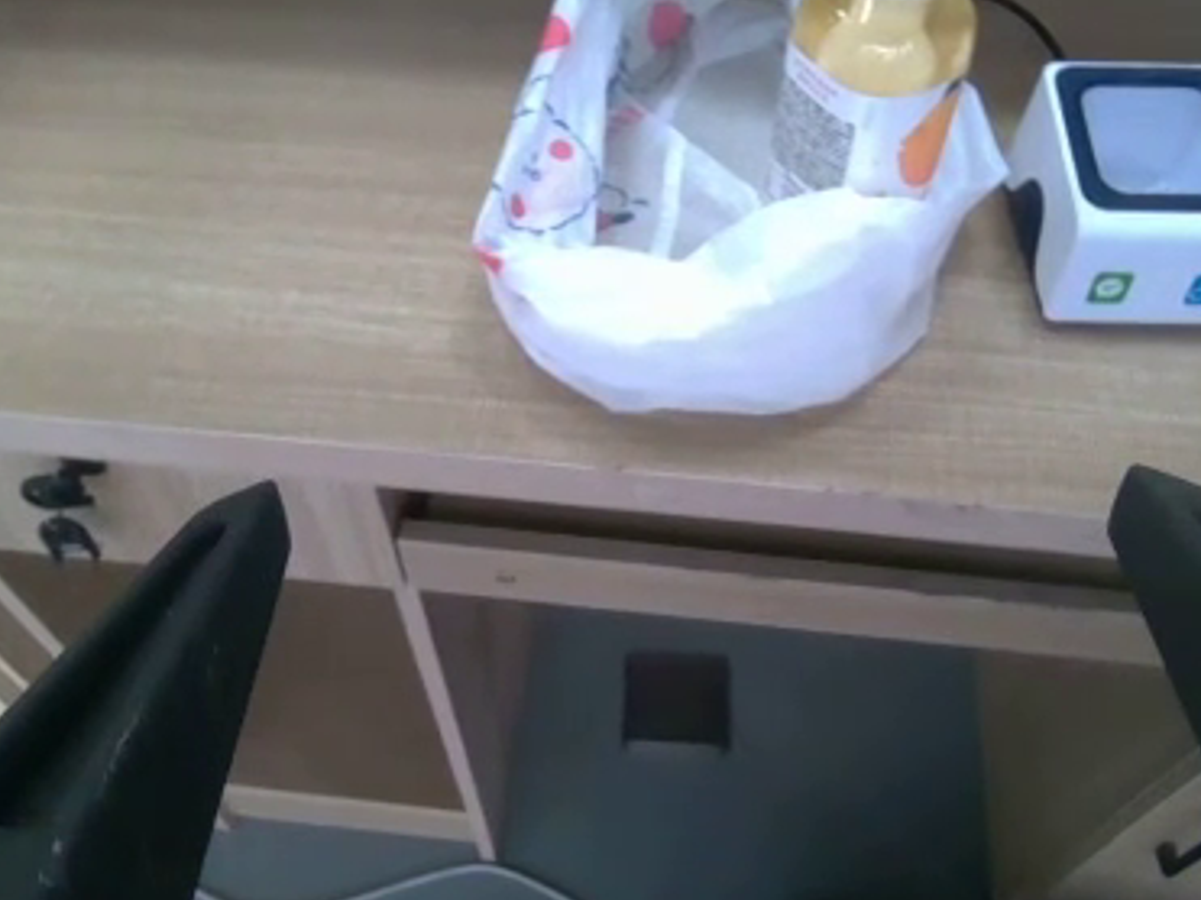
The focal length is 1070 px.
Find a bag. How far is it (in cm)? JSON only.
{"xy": [700, 299], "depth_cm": 41.6}
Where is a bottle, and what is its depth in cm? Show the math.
Pixel: (888, 14)
Edges: (788, 71), (959, 85)
Apparent size = √((959 − 788)² + (85 − 71)²) = 172 px
Real size ≈ 6.4 cm
Distance from the camera = focal length × real size / apparent size = 1070 × 6.4 / 172 = 39.8 cm
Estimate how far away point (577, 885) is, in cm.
106.6
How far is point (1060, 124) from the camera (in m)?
0.48
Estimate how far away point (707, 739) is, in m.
1.14
